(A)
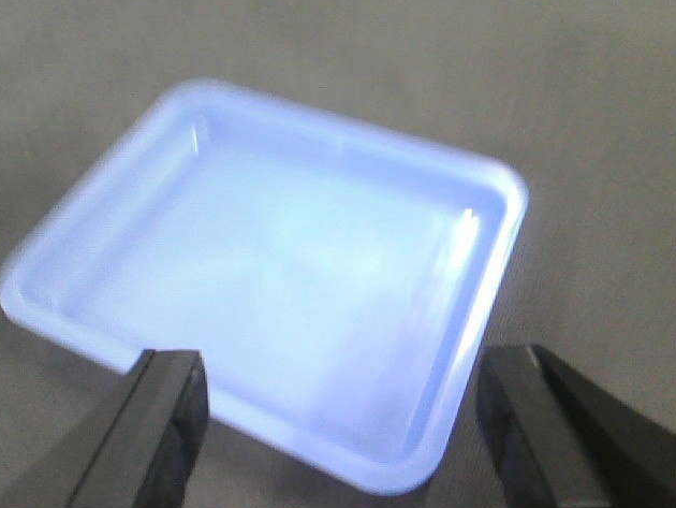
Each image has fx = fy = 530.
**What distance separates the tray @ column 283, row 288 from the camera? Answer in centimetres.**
41.1

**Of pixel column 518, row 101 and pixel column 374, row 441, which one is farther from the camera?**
pixel column 518, row 101

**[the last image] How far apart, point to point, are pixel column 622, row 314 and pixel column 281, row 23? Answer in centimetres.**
48.9

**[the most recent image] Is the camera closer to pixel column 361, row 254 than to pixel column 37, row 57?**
yes

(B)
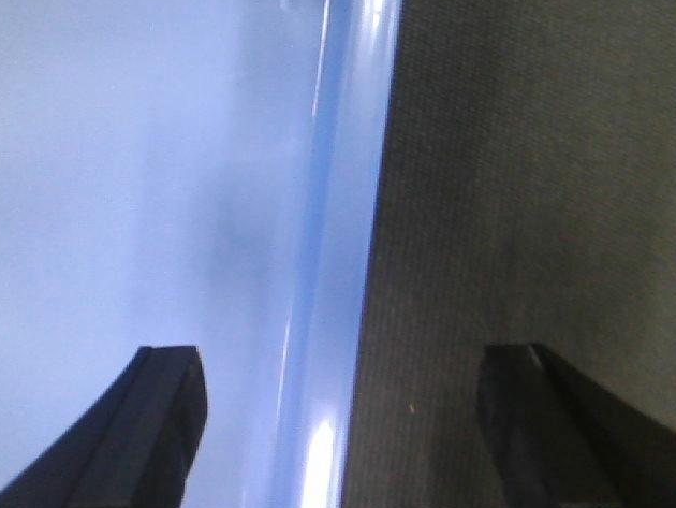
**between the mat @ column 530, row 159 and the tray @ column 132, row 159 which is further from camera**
mat

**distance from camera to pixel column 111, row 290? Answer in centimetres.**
19.1

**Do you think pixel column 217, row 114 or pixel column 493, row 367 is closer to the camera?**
pixel column 493, row 367

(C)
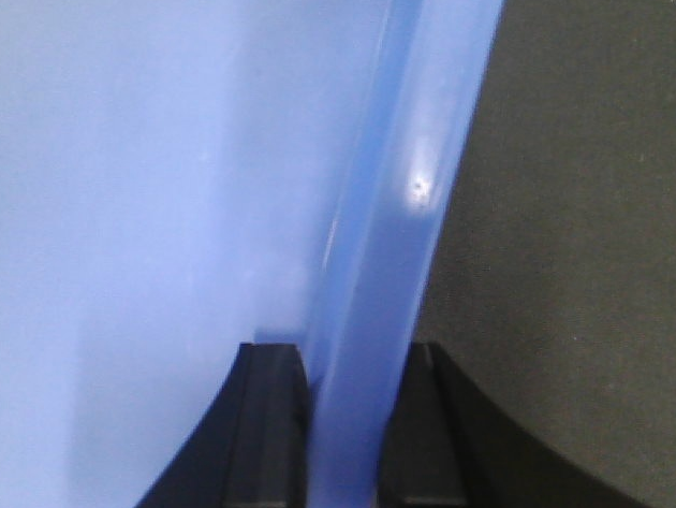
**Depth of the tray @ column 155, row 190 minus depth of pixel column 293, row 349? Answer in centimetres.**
3.1

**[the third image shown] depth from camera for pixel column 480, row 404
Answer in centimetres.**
8.7

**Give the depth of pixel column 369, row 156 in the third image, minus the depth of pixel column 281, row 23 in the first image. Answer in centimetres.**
-52.0

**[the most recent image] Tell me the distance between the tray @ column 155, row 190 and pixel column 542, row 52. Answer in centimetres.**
26.8

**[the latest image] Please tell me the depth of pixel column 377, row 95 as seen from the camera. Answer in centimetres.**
12.8

